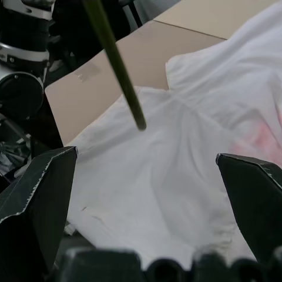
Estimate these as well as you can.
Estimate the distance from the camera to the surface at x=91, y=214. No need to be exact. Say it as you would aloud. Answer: Twenty-nine centimetres
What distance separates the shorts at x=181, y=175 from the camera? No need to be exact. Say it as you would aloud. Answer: Twenty-nine centimetres
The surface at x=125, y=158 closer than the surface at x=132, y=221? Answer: No
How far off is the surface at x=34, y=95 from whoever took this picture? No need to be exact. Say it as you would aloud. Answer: Twenty-nine centimetres
